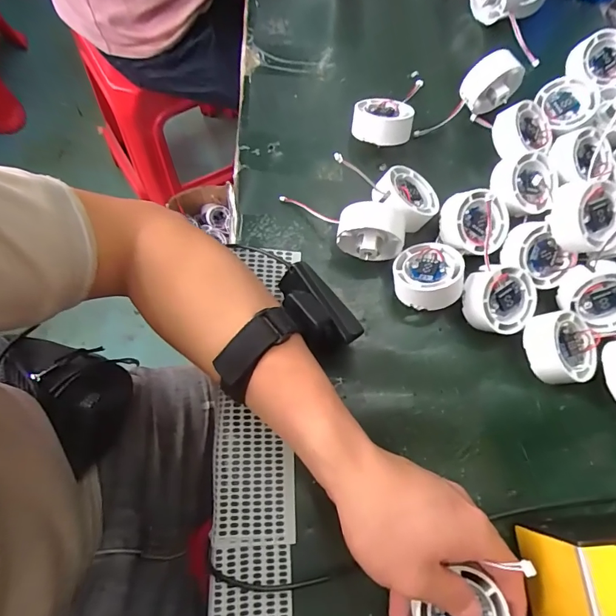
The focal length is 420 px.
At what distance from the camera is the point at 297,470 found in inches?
12.12

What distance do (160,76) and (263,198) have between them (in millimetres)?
544

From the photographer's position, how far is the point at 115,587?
15.83 inches

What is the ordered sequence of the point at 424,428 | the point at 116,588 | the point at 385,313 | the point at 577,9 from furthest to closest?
the point at 577,9
the point at 116,588
the point at 385,313
the point at 424,428

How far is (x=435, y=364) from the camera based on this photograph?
1.103 ft

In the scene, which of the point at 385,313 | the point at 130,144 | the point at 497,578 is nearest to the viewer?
the point at 497,578

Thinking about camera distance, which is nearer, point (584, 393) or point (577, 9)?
point (584, 393)

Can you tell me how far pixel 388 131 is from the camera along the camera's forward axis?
363 millimetres

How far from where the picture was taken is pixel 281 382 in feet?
0.852

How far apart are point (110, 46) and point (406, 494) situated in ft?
2.757

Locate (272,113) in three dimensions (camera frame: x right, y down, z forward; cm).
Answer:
(-3.6, -20.2, 43.0)

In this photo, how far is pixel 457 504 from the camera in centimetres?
24.1

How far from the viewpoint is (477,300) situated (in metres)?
0.329

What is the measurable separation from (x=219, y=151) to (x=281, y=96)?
3.350 ft

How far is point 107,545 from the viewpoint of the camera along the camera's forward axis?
408 millimetres

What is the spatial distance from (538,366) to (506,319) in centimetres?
4.1

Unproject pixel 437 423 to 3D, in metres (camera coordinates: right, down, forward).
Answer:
(0.098, 0.087, 0.318)

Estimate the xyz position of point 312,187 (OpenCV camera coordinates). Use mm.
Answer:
(5, -113, 391)

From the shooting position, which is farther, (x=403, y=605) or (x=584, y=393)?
(x=584, y=393)

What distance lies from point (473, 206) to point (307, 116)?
20.0 centimetres

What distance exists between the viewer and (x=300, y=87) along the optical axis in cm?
44.0

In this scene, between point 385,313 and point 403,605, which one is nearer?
point 403,605

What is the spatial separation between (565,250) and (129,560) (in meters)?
0.487
